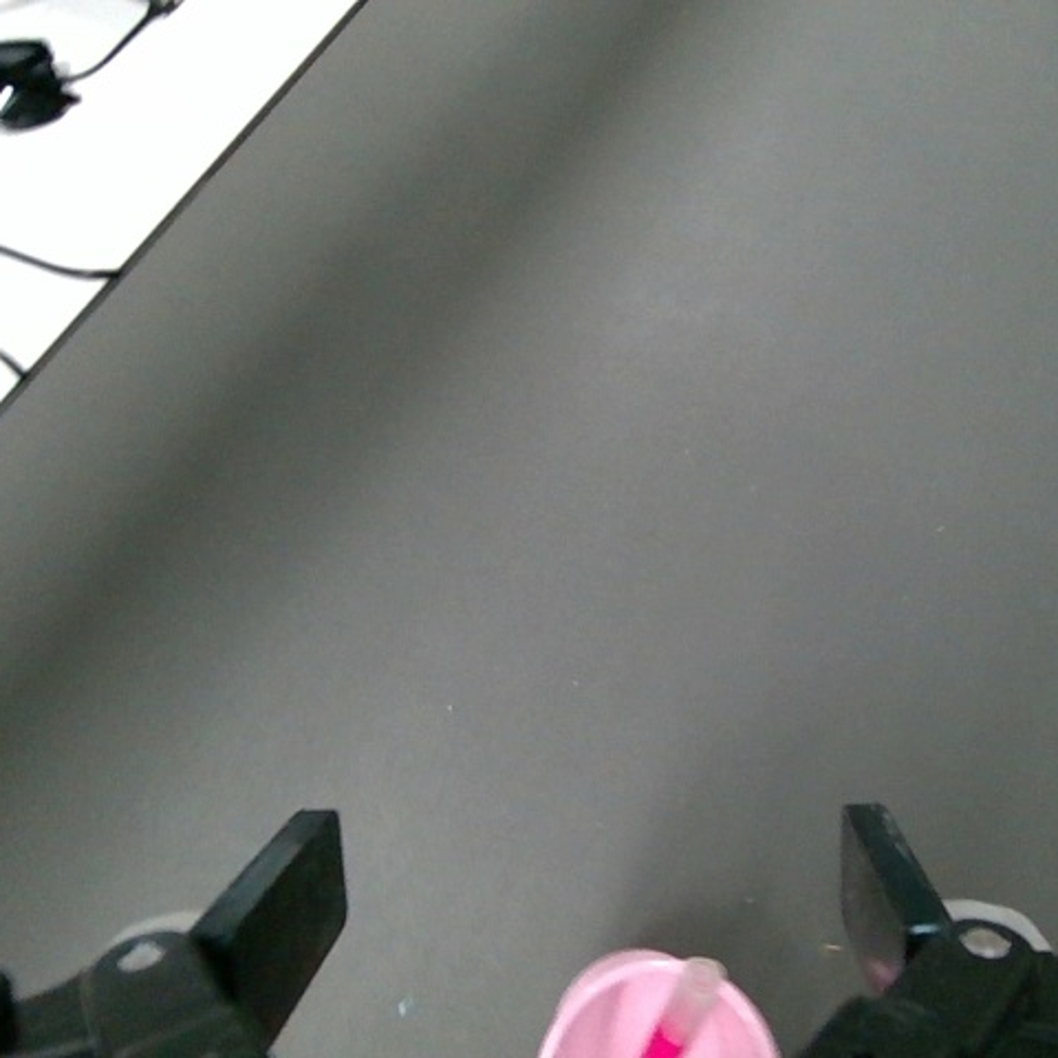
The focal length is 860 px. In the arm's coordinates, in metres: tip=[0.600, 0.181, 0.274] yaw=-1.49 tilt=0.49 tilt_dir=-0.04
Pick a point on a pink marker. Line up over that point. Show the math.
Pink marker: at (702, 975)
Where the gripper would land: (596, 885)
Gap right in the image ≈ 0.040 m
Gap up in the image ≈ -0.033 m
Image right, in the arm's axes = (cos(yaw), sin(yaw)) = (cos(-1.49), sin(-1.49)) = (0.081, -0.997)
Image up, in the arm's axes = (-sin(yaw), cos(yaw)) = (0.997, 0.081)
Move = gap right × image right + gap up × image up = 0.040 × (0.081, -0.997) + (-0.033) × (0.997, 0.081) = (-0.030, -0.043) m
Goal = tip + move = (0.600, 0.181) + (-0.030, -0.043) = (0.570, 0.138) m
Length of the move = √((-0.030)² + (-0.043)²) = 0.052 m
Lined up already (within 0.02 m)? 0.052 ≥ 0.02, so no
